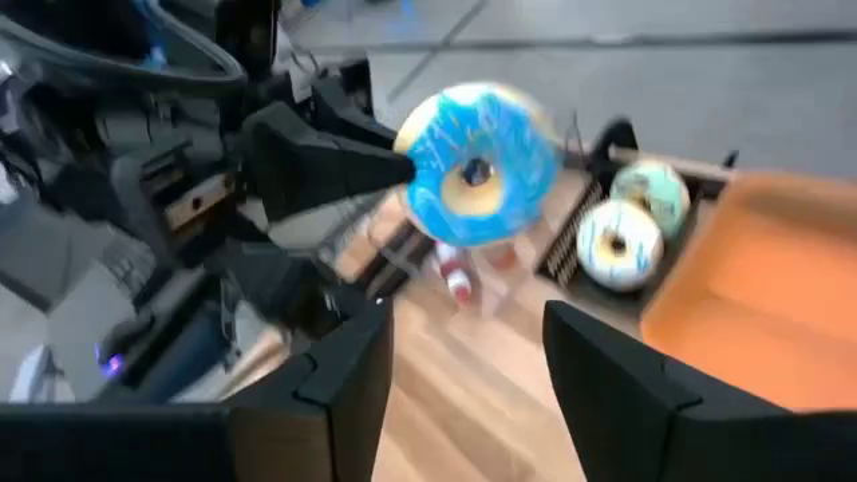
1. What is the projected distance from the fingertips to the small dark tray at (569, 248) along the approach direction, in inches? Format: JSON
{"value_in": 13.1}
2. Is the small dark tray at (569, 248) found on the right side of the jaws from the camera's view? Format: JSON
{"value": true}
